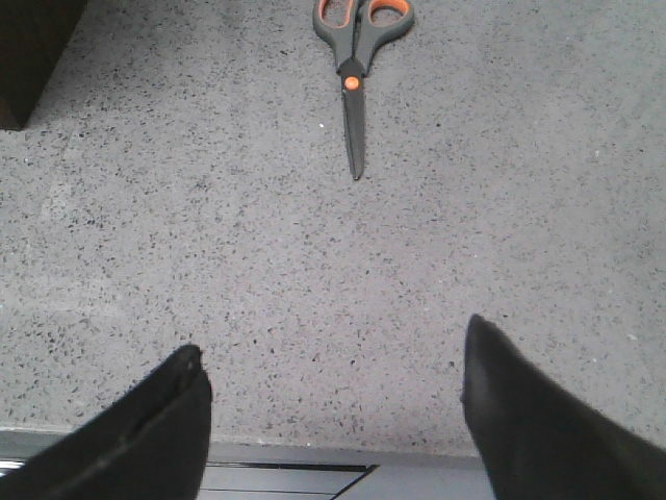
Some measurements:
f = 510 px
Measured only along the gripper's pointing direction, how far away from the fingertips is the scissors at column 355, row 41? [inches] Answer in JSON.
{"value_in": 12.7}
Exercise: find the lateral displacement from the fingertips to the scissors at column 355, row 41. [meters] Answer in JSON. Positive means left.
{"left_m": -0.014}
